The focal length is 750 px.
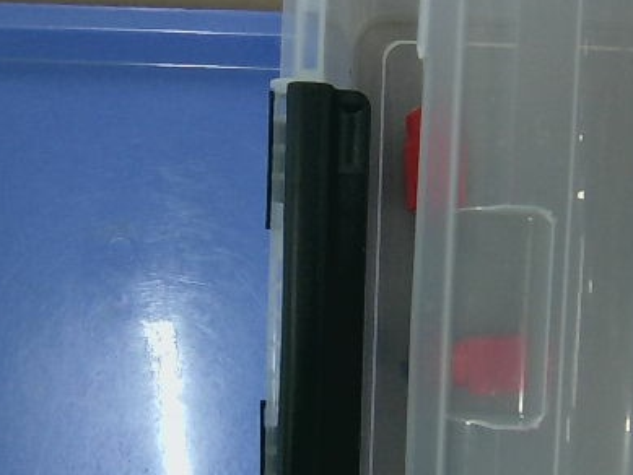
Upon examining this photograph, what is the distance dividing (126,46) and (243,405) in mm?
222

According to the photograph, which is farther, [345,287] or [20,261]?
[20,261]

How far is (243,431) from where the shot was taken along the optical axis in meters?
0.45

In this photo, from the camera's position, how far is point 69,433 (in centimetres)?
45.7

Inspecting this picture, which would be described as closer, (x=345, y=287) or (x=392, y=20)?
(x=345, y=287)

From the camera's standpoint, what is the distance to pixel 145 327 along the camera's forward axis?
1.496ft

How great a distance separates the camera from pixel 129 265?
17.98 inches

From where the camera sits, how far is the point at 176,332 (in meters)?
0.46

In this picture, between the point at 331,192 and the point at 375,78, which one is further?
the point at 375,78

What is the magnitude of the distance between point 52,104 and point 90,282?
10.8 centimetres

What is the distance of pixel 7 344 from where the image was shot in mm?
458

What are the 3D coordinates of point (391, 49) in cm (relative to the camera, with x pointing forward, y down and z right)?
(45.4, -11.2, 4.5)

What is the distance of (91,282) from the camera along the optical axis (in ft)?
1.50

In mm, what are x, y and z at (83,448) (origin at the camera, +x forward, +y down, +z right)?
(456, 128, -141)

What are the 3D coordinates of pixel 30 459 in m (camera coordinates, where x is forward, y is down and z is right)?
(0.457, 0.135, -0.174)

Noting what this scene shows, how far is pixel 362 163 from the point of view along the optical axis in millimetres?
294

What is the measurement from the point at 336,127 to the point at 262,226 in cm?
17.4

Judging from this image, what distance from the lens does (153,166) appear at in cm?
45.7

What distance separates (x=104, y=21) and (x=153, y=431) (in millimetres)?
240

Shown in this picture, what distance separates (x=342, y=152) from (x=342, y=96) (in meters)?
0.02

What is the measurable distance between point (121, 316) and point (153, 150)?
0.333 ft
